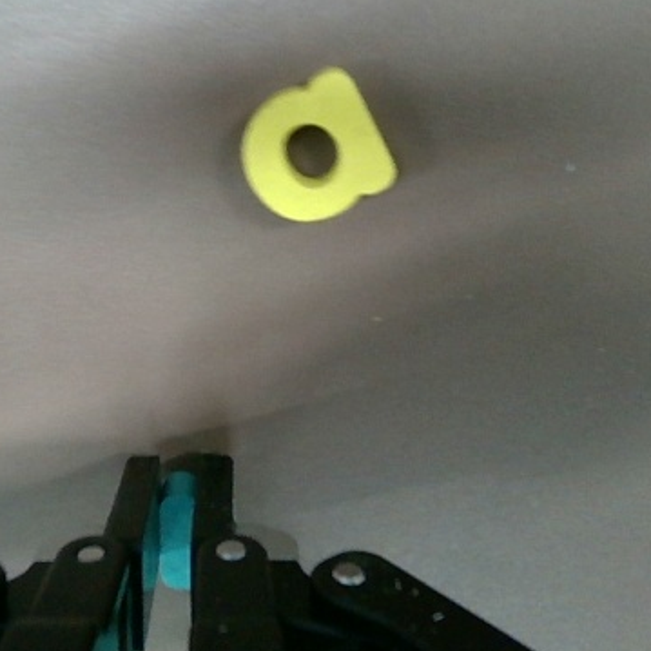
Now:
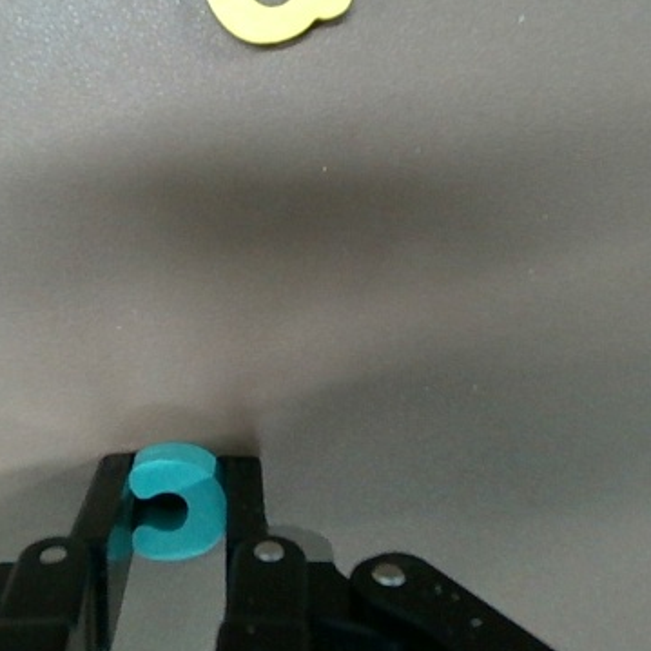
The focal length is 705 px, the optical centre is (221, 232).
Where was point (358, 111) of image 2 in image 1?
[402, 269]
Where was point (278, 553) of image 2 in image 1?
on the gripper
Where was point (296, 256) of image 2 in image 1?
[345, 399]
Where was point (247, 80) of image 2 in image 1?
[293, 245]
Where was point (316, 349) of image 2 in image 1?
[367, 478]
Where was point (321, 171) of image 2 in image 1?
[368, 324]
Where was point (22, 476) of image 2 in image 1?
hidden
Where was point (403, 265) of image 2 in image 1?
[449, 405]
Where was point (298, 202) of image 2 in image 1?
[346, 352]
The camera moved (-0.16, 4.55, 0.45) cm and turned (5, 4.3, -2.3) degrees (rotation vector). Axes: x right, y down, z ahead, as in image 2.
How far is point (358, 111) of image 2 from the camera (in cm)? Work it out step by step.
Match in image 1: (402, 269)
Lens distortion: small
Corrected for the turn = (402, 269) rotated by (-5, -4.3, 2.3) degrees = (345, 336)
Shift in y = 336 - 111 = 225 px
Pixels from centre = 336 - 232 = 104 px
Depth = (focal length * move down - pixels from centre * move ahead) / shift = (705 * 4.55 - 104 * 0.45) / 225 = (3207.75 - 46.8) / 225 = 3160.95 / 225 = 14.0 cm
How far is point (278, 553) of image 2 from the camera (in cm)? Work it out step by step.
Match in image 1: it moves with the camera, so can't triangulate
Depth: about 11.6 cm
